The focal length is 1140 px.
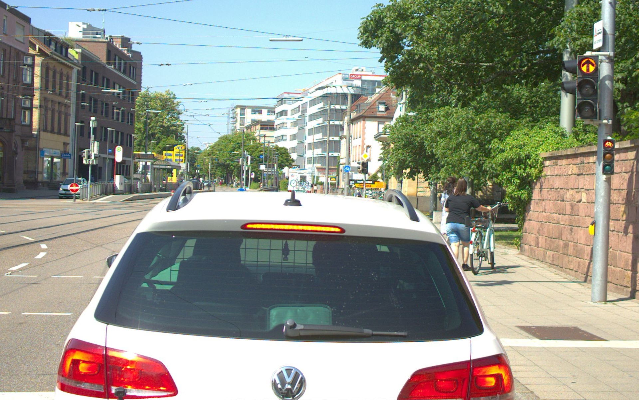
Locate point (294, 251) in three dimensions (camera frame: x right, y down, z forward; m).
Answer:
(-0.08, 0.19, 3.94)

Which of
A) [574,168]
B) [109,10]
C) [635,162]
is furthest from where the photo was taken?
[109,10]

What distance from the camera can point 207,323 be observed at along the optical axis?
12.3 feet

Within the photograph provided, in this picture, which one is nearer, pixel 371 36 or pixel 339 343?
pixel 339 343

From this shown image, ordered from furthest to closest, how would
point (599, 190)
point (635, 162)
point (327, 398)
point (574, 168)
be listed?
point (574, 168)
point (599, 190)
point (635, 162)
point (327, 398)

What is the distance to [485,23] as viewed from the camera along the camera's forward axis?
25.7 metres

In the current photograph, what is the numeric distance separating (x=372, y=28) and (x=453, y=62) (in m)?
2.73

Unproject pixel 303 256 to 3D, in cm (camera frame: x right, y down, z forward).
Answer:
(-5, 20, 391)

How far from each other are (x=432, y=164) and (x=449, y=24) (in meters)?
27.0

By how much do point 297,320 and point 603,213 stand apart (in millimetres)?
14432

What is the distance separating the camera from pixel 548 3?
84.2 ft

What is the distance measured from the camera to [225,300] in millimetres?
3682

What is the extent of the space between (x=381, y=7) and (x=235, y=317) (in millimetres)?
24882

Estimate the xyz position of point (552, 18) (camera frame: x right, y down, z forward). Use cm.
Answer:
(537, -402, 2604)

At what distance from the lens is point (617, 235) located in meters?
16.7

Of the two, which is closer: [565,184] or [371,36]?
[565,184]

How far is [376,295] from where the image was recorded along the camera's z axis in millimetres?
3834

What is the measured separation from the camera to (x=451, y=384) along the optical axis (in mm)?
3673

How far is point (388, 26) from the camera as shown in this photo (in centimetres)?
2789

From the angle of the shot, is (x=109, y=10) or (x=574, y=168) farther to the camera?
(x=109, y=10)

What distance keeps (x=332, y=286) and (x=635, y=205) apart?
1270cm

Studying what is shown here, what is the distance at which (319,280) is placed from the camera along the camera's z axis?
3.64m

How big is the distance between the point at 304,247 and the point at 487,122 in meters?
35.7
